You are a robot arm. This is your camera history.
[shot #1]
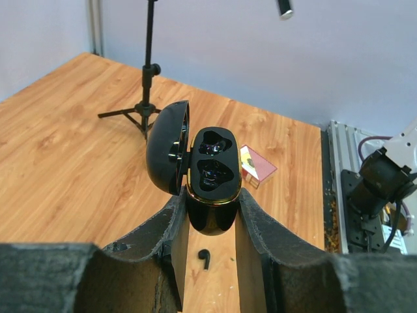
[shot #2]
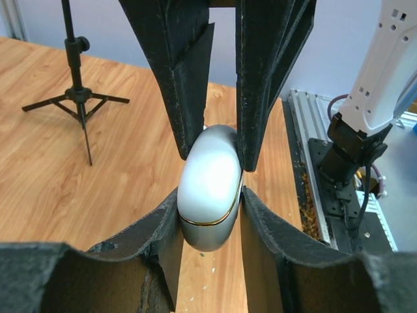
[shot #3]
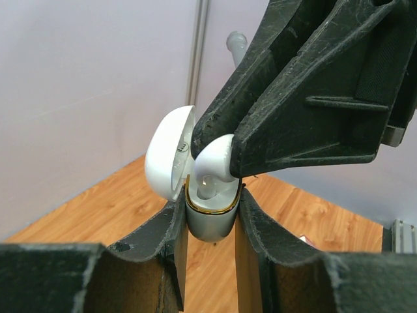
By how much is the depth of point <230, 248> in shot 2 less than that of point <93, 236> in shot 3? 8.3 inches
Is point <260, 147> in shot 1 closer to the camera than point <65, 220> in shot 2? Nope
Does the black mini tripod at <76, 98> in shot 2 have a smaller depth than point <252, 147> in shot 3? Nope
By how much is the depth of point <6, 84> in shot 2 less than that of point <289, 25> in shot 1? 4.5 inches
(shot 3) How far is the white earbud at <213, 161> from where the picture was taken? 3.6 inches
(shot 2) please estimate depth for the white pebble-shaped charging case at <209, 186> 4.2 inches
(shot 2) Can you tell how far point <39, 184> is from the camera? 16.4 inches
